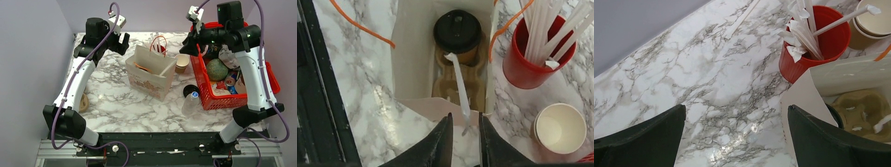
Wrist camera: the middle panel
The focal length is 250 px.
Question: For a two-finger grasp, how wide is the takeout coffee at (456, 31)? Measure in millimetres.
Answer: 86 mm

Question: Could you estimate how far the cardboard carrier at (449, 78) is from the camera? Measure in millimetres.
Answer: 508 mm

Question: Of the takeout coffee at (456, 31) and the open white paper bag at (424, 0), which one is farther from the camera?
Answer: the takeout coffee

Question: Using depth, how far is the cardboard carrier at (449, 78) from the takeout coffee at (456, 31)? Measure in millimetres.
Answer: 106 mm

